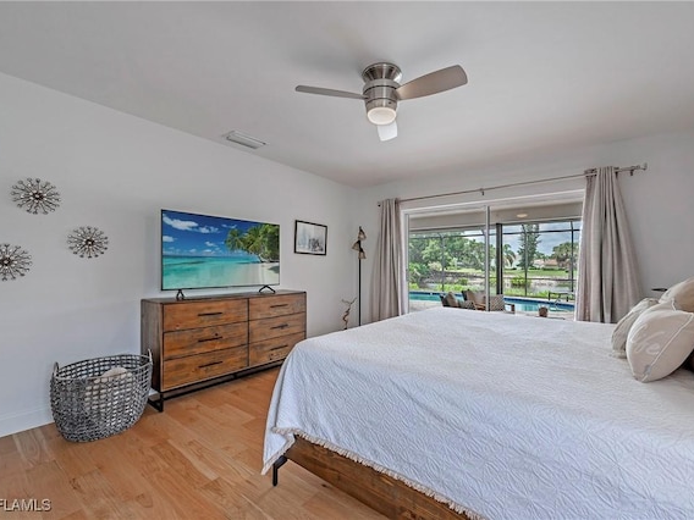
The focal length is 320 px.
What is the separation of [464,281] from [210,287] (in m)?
3.23

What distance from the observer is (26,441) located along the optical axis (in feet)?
7.22

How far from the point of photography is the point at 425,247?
478 centimetres

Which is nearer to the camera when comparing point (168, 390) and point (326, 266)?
point (168, 390)

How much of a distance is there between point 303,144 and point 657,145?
3.48 metres

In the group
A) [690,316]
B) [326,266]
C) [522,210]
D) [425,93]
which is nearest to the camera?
[690,316]

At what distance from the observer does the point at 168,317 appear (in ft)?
8.69

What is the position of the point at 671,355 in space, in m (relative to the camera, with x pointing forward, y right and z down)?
(1.13, 1.19, 0.35)

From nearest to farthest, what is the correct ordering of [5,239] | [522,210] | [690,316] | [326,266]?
[690,316] → [5,239] → [522,210] → [326,266]

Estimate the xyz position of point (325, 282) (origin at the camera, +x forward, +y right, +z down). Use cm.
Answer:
(479, -31, 34)

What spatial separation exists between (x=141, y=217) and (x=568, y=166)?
4.35 m

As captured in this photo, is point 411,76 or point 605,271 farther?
point 605,271

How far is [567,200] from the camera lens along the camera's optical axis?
3.65 m

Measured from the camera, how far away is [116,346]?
2.80 metres

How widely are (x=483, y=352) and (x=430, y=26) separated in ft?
5.67

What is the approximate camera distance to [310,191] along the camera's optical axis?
455 cm

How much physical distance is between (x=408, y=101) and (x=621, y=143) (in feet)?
7.88

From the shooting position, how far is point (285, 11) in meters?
1.62

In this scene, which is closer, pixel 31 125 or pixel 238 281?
pixel 31 125

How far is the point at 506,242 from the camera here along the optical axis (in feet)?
13.5

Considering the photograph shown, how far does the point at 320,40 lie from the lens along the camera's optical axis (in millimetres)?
1816

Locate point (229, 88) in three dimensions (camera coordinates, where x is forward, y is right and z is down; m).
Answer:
(2.35, -0.84, -1.23)

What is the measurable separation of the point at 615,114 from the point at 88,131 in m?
4.28
